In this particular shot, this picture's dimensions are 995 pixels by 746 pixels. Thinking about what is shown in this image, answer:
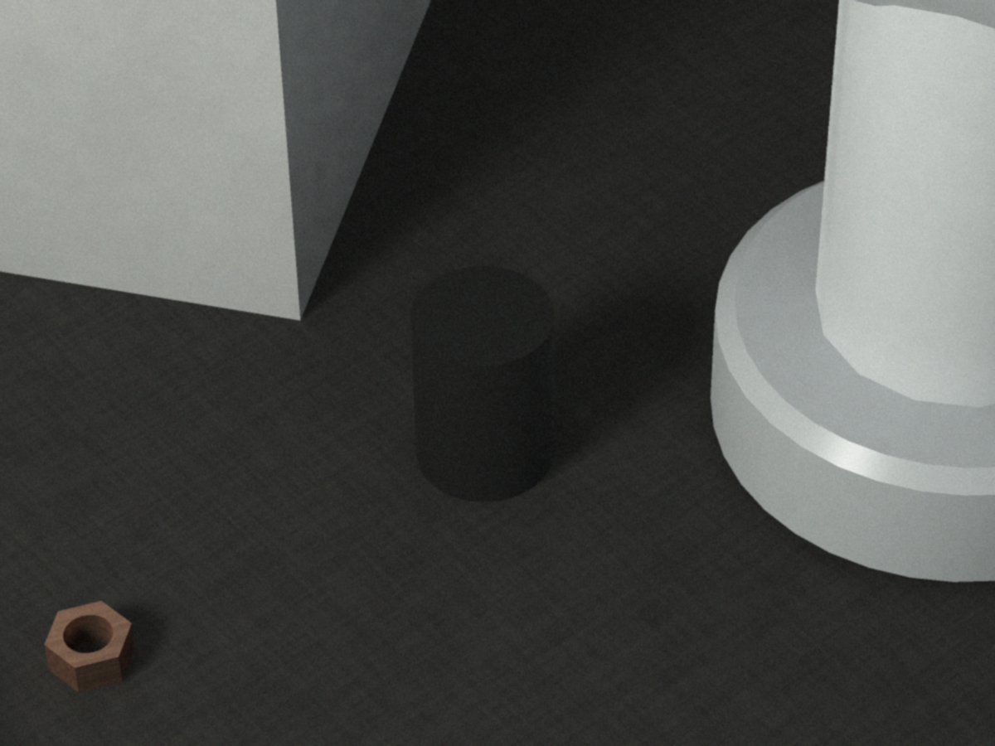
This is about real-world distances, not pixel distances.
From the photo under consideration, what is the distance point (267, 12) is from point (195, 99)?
0.109ft

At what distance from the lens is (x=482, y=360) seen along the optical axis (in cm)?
67.7

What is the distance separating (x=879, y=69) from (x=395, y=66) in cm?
20.1

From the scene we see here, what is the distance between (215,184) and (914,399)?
0.539 ft

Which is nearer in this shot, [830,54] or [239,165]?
[239,165]

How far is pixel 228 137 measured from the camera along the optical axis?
0.711 metres

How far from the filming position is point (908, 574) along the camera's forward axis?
683mm

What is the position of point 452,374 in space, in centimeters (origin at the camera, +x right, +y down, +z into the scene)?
(-1.0, 0.0, 67.9)

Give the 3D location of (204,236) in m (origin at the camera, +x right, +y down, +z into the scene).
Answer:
(-0.067, -0.031, 0.735)

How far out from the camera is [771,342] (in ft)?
2.264

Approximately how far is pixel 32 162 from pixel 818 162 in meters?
0.191

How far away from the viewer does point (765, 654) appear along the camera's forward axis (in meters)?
0.675

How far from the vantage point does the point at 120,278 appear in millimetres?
751

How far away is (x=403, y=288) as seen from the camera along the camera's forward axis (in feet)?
2.473

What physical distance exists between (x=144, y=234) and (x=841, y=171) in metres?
0.172

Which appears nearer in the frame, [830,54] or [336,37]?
[336,37]

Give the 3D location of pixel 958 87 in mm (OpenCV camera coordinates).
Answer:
(88, -55, 616)

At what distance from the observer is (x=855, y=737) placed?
659mm

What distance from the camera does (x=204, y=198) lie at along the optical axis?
726 millimetres

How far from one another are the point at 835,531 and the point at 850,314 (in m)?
0.047

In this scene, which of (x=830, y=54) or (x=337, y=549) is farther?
(x=830, y=54)
